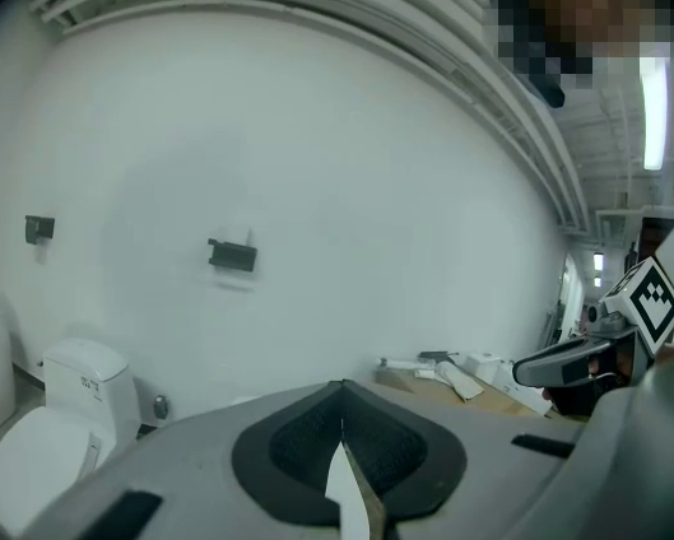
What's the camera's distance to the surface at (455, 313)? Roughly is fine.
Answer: 116 centimetres
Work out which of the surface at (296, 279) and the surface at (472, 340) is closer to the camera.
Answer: the surface at (296, 279)
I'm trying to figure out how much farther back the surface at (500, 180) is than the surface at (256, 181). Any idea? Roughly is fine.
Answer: 54 centimetres
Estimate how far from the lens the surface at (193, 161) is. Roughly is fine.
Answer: 62 centimetres
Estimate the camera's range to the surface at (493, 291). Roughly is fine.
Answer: 131 centimetres
